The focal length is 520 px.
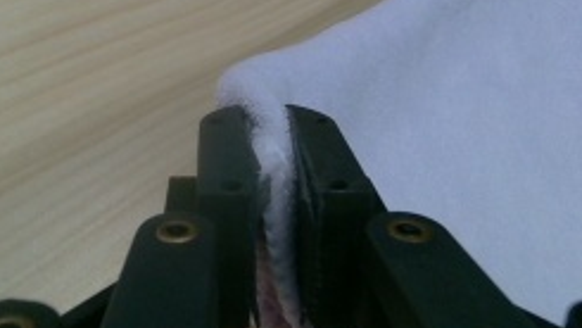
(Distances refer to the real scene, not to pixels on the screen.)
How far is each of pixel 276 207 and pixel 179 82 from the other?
138 mm

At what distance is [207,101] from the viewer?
217 millimetres

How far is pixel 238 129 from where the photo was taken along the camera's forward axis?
0.325 ft

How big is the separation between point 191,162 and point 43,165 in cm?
5.4

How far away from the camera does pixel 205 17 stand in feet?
0.814

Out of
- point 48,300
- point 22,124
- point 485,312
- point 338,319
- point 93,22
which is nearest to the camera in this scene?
point 485,312

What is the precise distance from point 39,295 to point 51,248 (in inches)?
0.60

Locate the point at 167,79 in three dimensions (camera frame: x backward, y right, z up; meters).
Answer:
(-0.215, -0.053, 0.036)

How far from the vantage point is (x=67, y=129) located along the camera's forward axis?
18.1 cm

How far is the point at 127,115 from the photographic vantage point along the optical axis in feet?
0.640

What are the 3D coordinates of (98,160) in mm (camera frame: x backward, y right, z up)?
(-179, -69, 1)

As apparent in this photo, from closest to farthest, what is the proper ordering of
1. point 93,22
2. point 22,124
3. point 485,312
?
1. point 485,312
2. point 22,124
3. point 93,22

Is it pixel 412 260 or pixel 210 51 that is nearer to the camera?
pixel 412 260

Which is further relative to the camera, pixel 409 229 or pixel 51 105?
pixel 51 105

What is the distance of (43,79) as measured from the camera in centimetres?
18.8

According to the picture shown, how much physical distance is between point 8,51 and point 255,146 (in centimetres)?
14.3

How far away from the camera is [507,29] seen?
257 millimetres

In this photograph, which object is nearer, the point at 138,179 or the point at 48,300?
the point at 48,300

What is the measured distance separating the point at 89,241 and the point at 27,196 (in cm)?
2.6

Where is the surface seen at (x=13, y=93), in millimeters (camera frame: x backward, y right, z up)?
(-178, -104, 26)

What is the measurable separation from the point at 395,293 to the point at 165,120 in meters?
0.154

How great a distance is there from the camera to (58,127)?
179 millimetres

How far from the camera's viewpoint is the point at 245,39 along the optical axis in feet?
0.823
